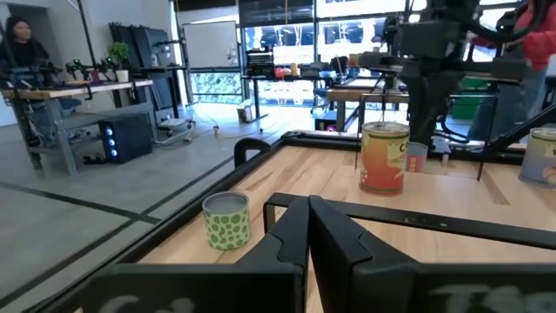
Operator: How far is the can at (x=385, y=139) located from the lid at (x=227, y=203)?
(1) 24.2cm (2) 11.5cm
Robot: (1) 24.2cm
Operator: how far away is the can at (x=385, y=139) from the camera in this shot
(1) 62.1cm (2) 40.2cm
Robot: (2) 40.2cm
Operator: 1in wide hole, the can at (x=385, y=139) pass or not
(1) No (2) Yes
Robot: (1) No
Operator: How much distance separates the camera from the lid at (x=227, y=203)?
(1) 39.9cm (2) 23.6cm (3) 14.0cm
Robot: (1) 39.9cm
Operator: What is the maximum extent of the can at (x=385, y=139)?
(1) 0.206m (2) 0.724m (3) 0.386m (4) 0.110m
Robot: (4) 0.110m
